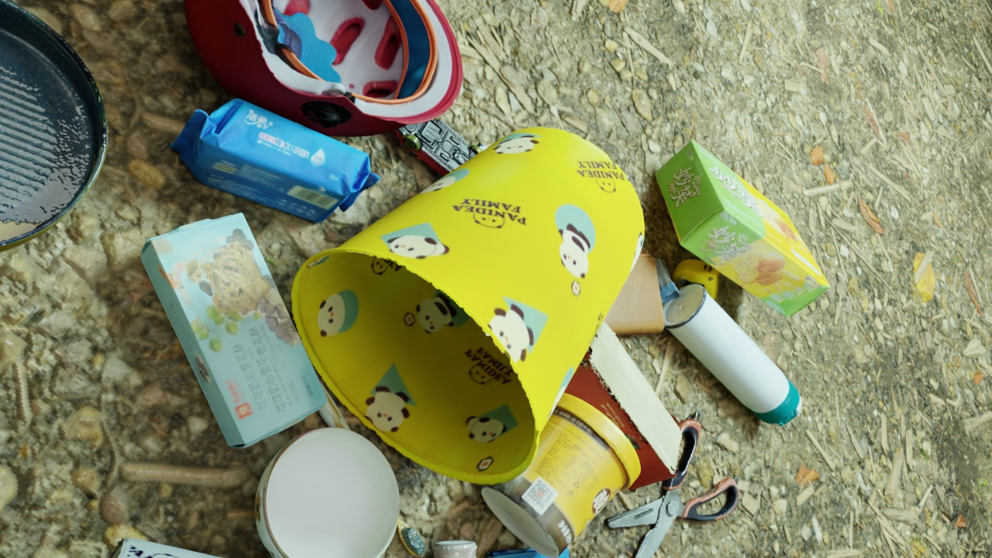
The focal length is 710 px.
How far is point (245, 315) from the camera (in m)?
0.541
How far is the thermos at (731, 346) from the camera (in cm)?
89.8
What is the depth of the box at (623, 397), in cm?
74.5
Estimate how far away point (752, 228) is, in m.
0.871
